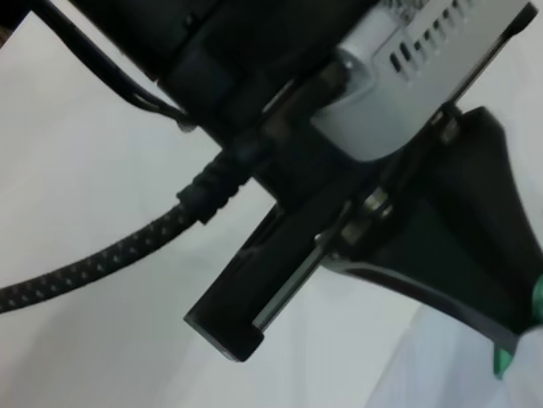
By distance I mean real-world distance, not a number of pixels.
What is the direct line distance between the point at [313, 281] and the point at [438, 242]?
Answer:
About 22.6cm.
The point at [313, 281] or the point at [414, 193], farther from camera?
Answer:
The point at [313, 281] is further.
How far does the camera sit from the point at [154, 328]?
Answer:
It's about 49.1cm away.
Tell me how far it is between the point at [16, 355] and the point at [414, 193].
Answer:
I get 43.2cm.
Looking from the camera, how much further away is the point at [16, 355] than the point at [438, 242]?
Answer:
Around 35.7cm deeper.
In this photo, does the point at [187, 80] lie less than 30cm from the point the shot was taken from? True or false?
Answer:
True
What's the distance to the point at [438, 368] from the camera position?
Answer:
The depth is 35.9cm.
